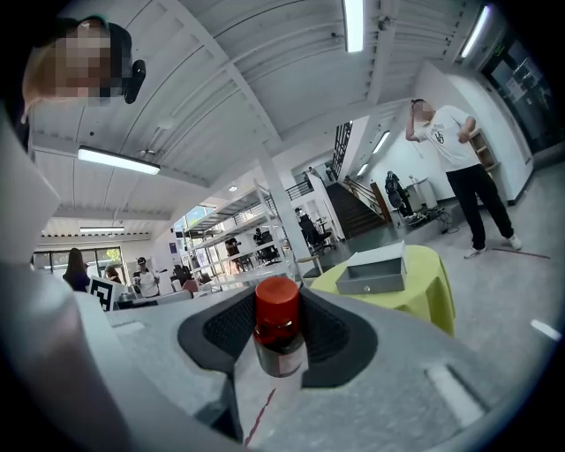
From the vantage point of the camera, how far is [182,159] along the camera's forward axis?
1878 mm

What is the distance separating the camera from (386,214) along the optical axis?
3.25 metres

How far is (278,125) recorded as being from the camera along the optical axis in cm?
205.3

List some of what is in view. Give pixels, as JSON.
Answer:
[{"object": "bottle", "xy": [279, 334]}]

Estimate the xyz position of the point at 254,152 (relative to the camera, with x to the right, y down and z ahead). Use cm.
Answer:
(-51.5, -140.1, 243.3)

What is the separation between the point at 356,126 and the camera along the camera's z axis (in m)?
2.60

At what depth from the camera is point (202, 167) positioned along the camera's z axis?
232.0cm

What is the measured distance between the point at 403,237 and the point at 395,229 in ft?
2.58

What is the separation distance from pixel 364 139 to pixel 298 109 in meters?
2.22

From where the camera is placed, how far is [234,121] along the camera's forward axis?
1.65m

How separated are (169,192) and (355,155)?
528.8 cm

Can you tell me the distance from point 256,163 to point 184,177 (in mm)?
1490

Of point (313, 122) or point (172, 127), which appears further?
point (313, 122)

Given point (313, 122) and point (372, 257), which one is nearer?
point (372, 257)

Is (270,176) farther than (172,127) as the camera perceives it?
Yes

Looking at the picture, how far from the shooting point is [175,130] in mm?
1315

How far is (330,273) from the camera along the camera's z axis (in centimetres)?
74.5

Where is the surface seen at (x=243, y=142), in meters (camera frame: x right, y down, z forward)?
(-0.683, -1.467, 2.168)
